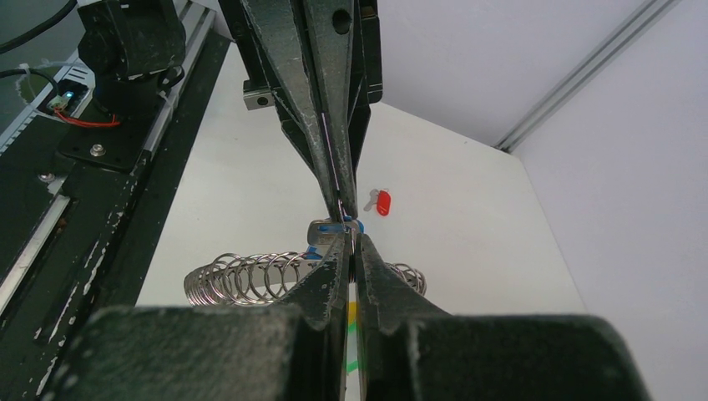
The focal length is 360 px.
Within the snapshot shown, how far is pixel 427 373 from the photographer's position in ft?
0.099

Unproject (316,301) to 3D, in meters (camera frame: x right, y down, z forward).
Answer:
(-0.009, 0.023, 0.081)

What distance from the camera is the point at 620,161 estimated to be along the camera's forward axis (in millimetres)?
654

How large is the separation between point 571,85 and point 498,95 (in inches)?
5.95

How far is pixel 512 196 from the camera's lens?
2.492ft

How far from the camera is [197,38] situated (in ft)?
1.927

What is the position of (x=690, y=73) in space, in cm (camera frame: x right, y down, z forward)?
(54.8, -20.8, 58.6)

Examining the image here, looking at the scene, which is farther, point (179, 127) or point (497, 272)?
point (497, 272)

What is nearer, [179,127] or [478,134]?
[179,127]

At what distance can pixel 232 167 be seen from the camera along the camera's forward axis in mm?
473

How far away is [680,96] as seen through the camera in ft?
1.935

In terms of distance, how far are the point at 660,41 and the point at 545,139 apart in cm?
25.9

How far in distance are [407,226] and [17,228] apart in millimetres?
453

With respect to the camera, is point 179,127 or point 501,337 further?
point 179,127

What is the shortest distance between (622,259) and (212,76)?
745mm

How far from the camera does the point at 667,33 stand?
632 millimetres

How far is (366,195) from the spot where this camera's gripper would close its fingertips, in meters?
0.413

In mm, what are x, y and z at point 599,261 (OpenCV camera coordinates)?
(439, 111, 646)

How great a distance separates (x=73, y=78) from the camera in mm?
437

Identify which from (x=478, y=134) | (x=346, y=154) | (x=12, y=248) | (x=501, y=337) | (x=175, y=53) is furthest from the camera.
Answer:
(x=478, y=134)

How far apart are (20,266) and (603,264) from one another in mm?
806

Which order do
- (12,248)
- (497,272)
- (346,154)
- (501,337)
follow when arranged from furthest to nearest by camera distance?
(497,272), (12,248), (346,154), (501,337)

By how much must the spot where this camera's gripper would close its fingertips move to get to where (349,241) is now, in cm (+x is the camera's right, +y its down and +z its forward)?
(-0.1, -0.2, -1.8)

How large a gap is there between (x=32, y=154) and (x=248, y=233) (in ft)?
0.748

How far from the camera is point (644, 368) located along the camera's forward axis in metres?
0.545

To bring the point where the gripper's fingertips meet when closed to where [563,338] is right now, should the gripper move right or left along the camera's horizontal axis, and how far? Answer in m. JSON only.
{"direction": "right", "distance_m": 0.021}

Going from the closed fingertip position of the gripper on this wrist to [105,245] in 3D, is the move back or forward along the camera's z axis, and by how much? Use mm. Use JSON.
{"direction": "forward", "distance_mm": 197}
